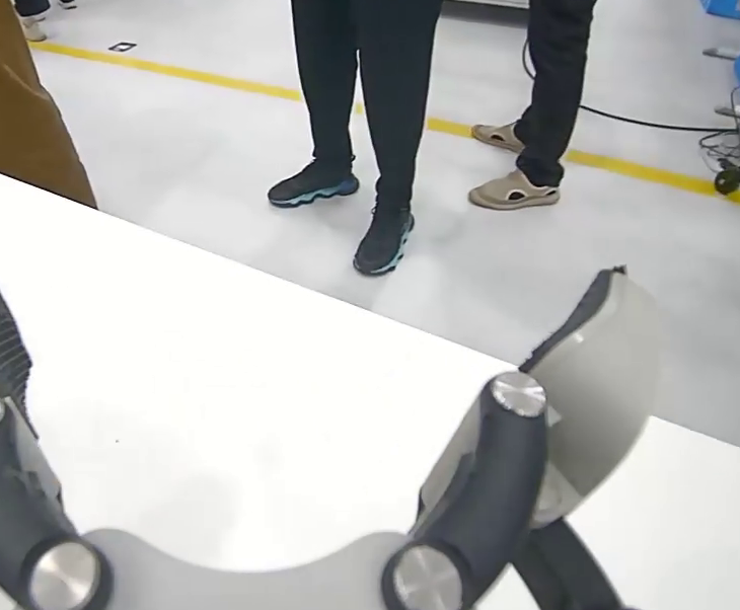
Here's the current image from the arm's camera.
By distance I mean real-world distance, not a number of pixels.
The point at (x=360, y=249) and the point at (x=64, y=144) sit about seventy-four centimetres from each other.
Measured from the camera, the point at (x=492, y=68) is two hundred twenty-four centimetres away.
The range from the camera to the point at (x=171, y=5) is two hundred fifty-seven centimetres.
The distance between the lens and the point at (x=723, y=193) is one hundred sixty-eight centimetres.
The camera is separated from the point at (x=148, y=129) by one hundred sixty-two centimetres.
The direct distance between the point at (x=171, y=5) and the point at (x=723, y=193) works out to two hundred eighty-eight centimetres.
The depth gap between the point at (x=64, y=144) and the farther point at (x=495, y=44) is one hundred fifty-nine centimetres.
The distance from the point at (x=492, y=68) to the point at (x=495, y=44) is thirty-four centimetres.
